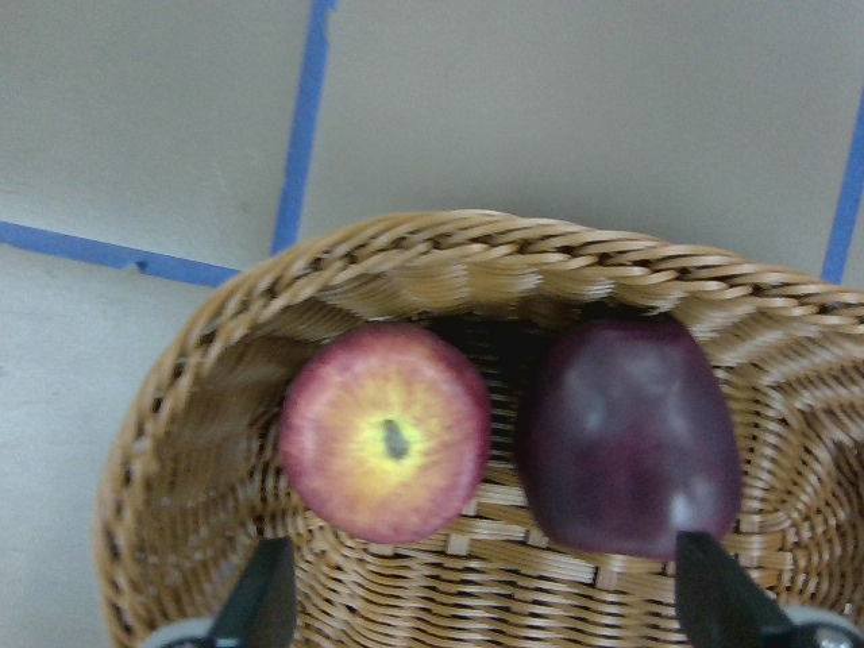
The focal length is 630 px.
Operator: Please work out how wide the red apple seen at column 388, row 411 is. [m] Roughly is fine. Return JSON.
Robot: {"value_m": 0.07}
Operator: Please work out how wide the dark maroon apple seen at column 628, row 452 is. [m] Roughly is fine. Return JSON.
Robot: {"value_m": 0.07}
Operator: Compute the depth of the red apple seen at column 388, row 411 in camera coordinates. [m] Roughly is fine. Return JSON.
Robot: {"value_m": 0.20}
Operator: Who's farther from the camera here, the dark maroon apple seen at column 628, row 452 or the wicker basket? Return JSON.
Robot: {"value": "wicker basket"}
